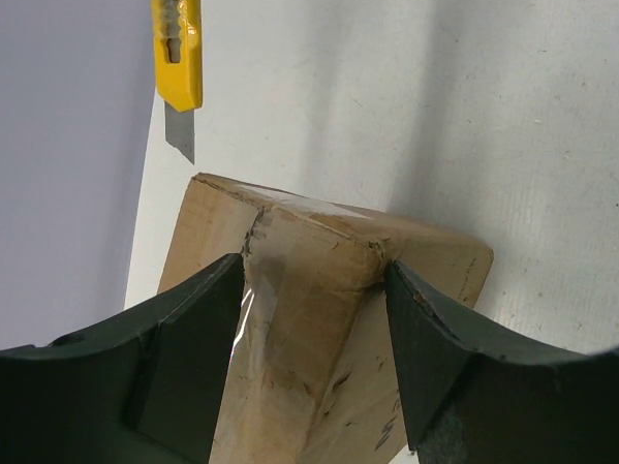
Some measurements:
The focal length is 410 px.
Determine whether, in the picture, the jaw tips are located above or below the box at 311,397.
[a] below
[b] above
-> [b]
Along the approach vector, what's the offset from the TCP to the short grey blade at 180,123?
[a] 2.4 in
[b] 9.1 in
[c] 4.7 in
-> [a]
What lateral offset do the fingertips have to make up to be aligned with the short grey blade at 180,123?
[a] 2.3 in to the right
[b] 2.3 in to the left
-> [b]
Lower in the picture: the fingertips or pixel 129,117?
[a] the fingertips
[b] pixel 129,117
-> [a]
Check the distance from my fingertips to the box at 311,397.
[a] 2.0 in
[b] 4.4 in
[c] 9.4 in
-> [a]
